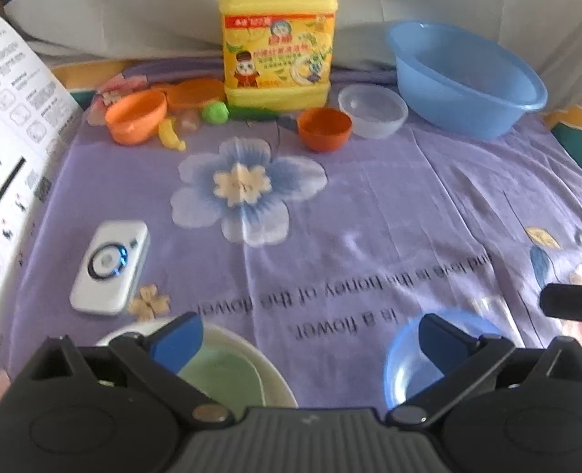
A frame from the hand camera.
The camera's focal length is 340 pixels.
1. The purple flowered cloth seen at column 374, row 215 and the white bowl seen at column 276, row 378: distance? In centimetres, please.
About 19.7 cm.
2. The yellow detergent jug seen at column 279, row 37 and the big blue basin seen at column 465, row 78: distance? In centimetres, please.
About 38.6 cm.
3. The pale green plate seen at column 224, row 374 and the surface at column 122, row 165: distance? In centimetres, please.
About 29.9 cm.
4. The surface at column 451, row 140 and the surface at column 160, row 146: distance? In centimetres, please.
About 39.6 cm.
5. The surface at column 383, row 405 and the surface at column 516, row 324: distance? In centimetres, please.
About 15.1 cm.
6. The surface at column 260, row 252 and the surface at column 334, row 317: distance? In centimetres, please.
About 9.0 cm.
7. Quick one: the yellow detergent jug seen at column 279, row 37 or the white bowl seen at column 276, row 378, which is farther out from the camera?
The yellow detergent jug.
